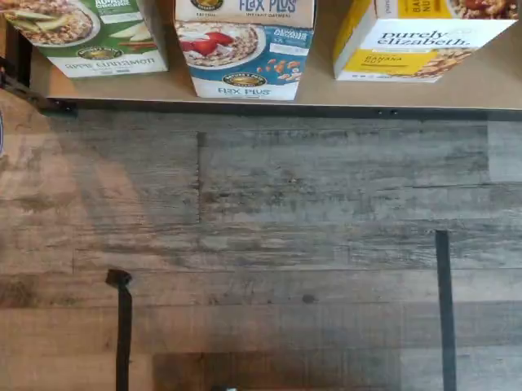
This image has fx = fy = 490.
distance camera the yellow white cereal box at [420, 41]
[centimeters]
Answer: It's 49.4 cm away.
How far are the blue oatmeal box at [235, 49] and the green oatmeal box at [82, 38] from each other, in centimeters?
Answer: Roughly 15.9 cm.
